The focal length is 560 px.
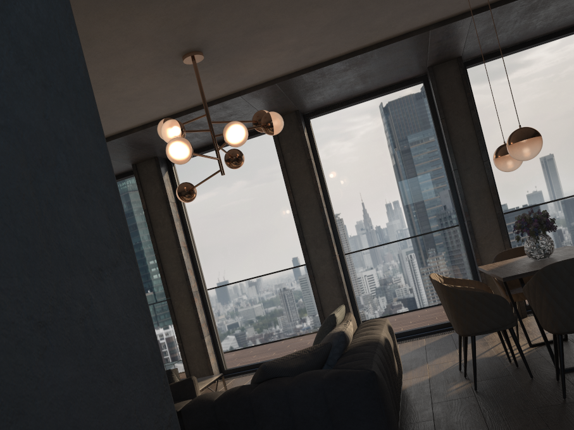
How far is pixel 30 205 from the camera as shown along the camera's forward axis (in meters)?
0.58

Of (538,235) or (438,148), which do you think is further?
(438,148)

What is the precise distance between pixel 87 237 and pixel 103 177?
0.36 ft

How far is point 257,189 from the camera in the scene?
7.27 m

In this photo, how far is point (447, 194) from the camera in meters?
6.76

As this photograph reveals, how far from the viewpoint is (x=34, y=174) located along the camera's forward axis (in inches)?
23.6

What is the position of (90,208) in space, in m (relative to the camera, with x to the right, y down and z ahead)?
(-0.24, -0.01, 0.69)

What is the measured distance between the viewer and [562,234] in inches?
254

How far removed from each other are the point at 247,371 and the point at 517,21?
4.99m

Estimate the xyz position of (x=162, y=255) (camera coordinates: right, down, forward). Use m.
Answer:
(-1.63, 0.52, 7.24)

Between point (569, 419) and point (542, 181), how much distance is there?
408 cm

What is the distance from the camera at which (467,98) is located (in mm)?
6469

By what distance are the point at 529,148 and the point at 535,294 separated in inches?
44.2

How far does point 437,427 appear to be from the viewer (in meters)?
3.36

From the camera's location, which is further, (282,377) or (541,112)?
(541,112)

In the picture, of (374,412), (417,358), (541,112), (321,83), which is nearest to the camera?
(374,412)

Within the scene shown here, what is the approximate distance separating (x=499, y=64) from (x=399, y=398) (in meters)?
4.61

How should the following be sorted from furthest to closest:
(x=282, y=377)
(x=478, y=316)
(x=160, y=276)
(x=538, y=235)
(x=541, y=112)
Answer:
(x=160, y=276) > (x=541, y=112) > (x=538, y=235) > (x=478, y=316) > (x=282, y=377)

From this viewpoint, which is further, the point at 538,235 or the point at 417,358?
the point at 417,358

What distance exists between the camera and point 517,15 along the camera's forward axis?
18.7 ft

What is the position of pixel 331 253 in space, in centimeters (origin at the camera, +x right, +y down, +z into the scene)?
(54, 47, 673)

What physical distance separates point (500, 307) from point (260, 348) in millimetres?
3914

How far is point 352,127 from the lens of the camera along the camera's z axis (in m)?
7.04
